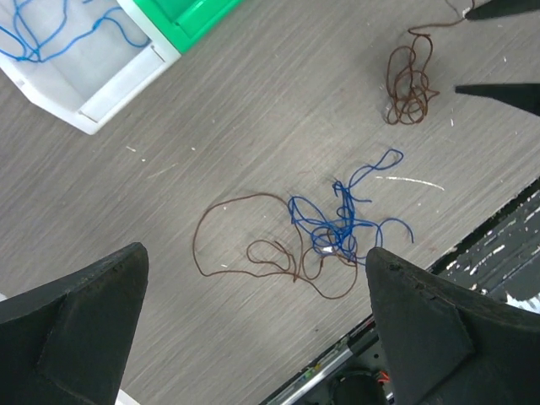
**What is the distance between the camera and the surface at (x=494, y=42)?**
Somewhere near 14.7 inches.

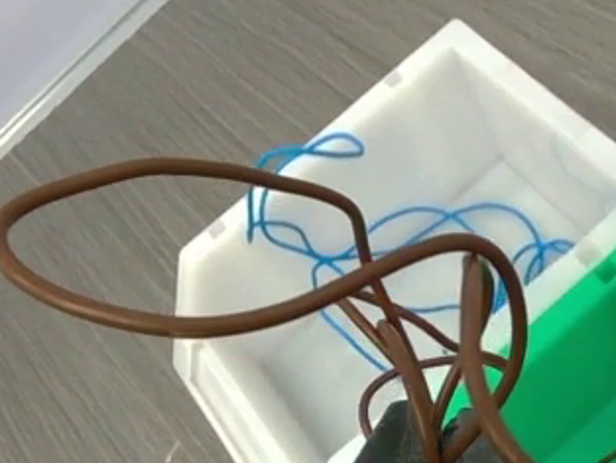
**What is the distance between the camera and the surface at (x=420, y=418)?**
Somewhere near 5.0 inches.

